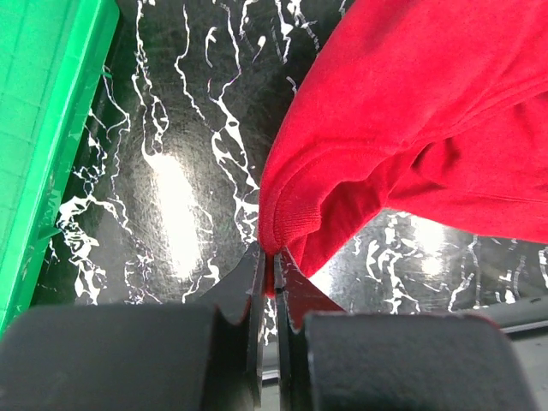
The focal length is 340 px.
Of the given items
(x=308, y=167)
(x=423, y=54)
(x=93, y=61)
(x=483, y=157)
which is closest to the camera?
(x=308, y=167)

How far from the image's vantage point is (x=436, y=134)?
240 millimetres

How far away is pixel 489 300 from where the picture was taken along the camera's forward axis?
0.320m

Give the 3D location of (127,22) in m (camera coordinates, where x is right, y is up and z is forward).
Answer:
(-0.108, 0.136, 0.241)

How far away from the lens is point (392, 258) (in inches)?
11.83

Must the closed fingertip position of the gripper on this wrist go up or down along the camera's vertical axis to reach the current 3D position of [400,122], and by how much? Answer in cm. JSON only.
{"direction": "up", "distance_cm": 7.0}

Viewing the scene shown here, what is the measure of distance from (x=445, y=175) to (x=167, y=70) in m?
0.232

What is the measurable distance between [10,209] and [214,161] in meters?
0.164

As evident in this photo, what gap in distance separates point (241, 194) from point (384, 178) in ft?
0.371

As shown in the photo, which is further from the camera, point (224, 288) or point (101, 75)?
point (101, 75)

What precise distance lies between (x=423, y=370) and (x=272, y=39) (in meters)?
0.265

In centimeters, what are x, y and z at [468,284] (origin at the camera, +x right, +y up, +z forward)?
(18.4, -7.2, 31.4)

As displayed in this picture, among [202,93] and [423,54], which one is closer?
[423,54]

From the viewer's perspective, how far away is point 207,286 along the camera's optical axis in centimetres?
9.3

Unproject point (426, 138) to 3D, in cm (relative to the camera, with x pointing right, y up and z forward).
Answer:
(10.8, 5.0, 23.8)

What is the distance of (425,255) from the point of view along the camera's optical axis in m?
0.303

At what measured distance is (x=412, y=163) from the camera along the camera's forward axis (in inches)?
10.13

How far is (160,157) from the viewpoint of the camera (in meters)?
0.263

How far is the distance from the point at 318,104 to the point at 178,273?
0.190 meters

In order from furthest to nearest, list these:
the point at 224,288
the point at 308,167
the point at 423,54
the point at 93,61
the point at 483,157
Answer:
the point at 483,157 > the point at 93,61 > the point at 423,54 > the point at 308,167 > the point at 224,288

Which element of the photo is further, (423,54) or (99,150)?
(99,150)

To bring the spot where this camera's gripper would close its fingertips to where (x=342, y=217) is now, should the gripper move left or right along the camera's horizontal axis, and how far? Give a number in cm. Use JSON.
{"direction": "right", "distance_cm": 4.4}

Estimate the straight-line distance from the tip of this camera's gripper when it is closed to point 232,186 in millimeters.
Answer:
134

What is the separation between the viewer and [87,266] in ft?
0.900

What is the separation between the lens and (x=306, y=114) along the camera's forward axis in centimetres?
16.2

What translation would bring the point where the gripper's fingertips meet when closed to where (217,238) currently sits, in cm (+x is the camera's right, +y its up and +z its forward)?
(-4.7, -0.6, 13.1)

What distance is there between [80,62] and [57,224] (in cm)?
13.8
